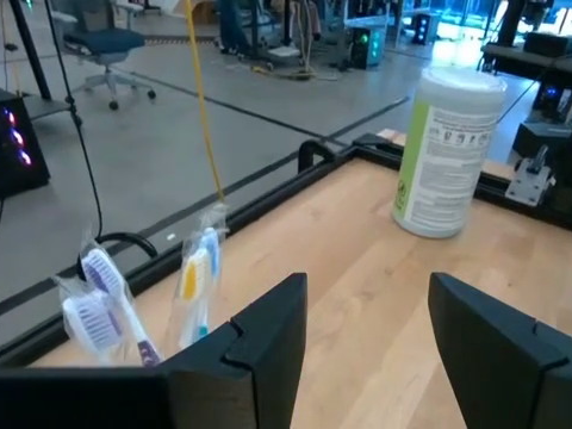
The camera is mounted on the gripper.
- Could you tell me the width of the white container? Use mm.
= 99
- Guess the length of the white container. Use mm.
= 221
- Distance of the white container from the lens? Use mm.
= 437
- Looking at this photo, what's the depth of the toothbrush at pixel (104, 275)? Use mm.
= 233
